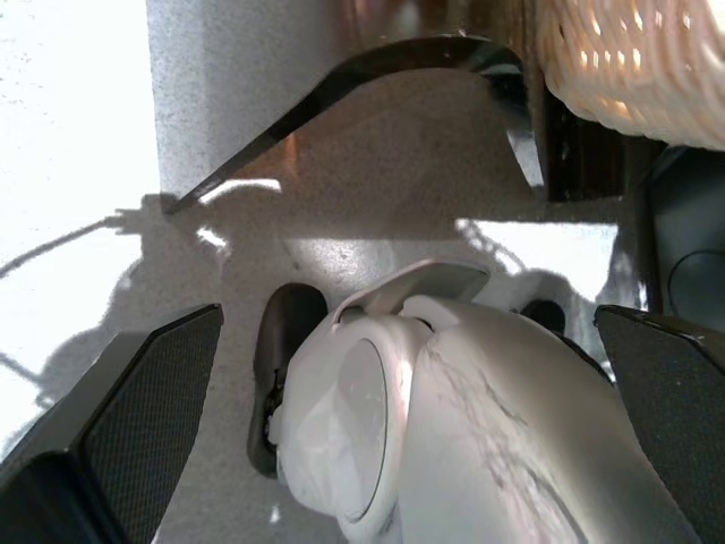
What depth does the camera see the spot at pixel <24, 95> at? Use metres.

about 0.348 m

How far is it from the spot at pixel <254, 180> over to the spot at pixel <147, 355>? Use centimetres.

about 40.5 cm

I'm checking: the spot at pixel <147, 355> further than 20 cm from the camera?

no

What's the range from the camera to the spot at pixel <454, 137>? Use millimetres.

about 536 mm

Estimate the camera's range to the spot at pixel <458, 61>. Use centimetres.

about 10.8 cm

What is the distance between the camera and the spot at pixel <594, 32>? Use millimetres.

about 116 mm

